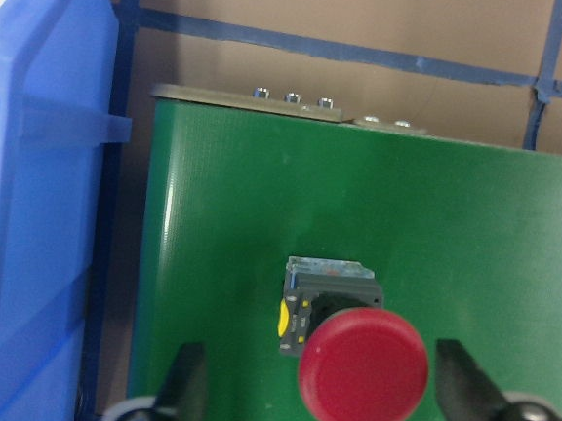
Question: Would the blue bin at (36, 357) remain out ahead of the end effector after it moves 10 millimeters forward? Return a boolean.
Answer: True

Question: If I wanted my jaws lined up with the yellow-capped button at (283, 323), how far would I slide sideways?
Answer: Left by 12 millimeters.

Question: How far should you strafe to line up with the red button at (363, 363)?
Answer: Right by 13 millimeters.

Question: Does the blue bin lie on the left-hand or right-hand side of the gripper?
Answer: Left.

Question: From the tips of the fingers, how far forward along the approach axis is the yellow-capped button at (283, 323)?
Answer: 24 millimeters.

